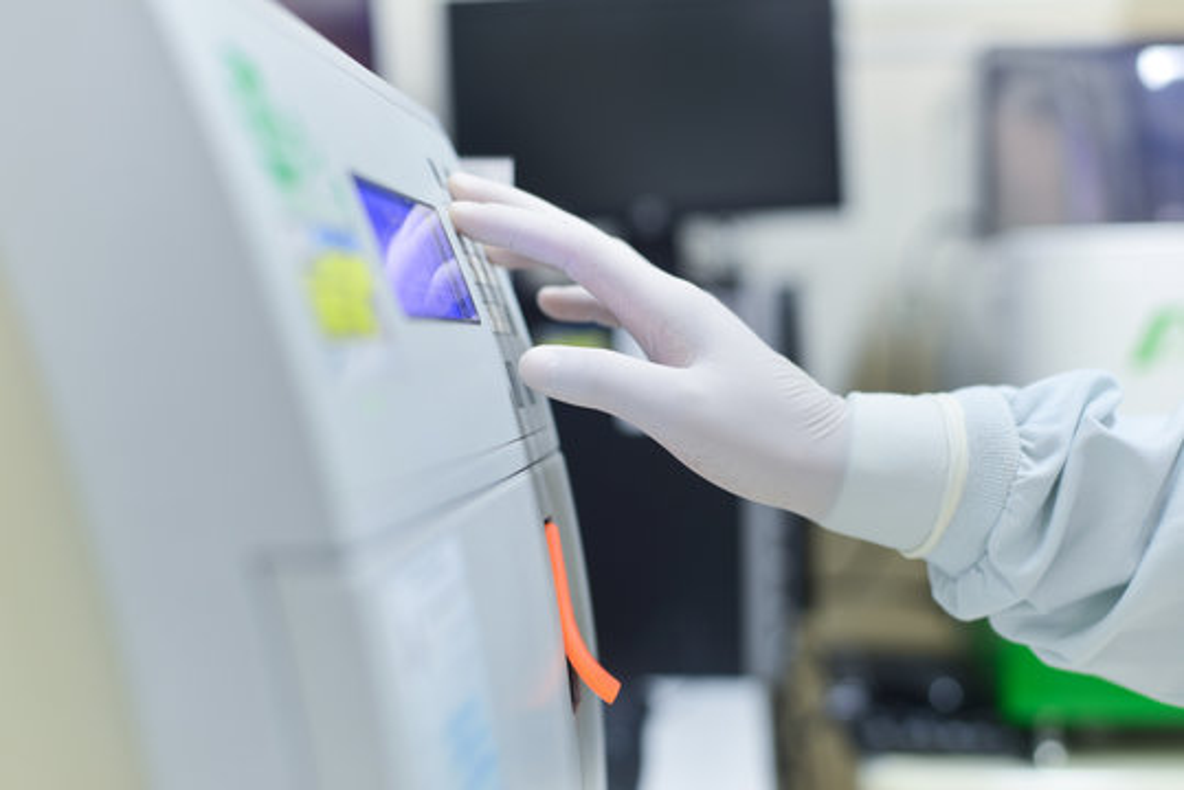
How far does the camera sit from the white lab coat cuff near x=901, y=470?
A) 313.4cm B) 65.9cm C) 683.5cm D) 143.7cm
B
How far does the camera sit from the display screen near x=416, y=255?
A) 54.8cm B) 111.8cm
A
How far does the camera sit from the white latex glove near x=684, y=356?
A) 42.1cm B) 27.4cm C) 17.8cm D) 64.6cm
D
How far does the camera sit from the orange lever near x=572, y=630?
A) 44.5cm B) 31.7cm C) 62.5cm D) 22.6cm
C
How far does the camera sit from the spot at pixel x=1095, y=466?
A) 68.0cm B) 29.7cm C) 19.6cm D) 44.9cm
A
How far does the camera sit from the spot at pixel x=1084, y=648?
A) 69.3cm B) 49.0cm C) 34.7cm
A
